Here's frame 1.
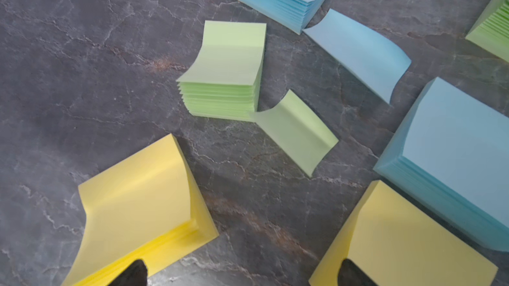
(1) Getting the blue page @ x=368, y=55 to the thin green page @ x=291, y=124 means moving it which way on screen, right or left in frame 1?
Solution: left
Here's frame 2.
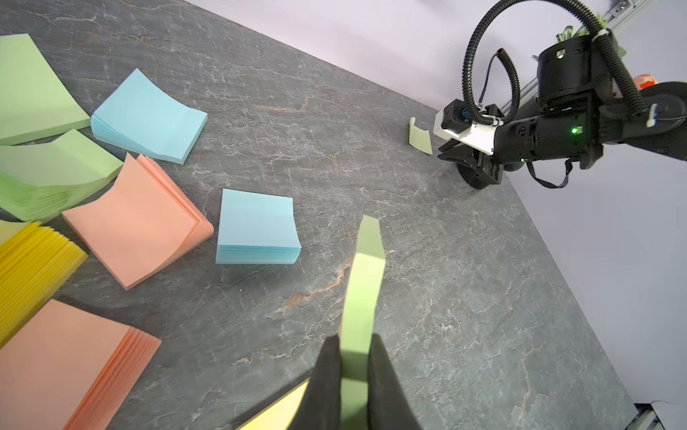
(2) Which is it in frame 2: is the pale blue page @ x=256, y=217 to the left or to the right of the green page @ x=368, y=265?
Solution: left
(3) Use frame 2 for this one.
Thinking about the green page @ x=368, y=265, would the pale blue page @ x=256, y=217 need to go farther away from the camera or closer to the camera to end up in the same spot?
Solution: closer
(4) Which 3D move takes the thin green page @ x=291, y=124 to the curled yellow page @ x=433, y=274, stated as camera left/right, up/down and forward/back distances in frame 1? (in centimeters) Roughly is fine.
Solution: right by 7 centimetres, down by 9 centimetres, back by 4 centimetres
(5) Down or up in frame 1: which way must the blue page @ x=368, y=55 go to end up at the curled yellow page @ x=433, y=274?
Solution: down
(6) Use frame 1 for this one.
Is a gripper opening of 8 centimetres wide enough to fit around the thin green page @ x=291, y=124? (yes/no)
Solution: yes
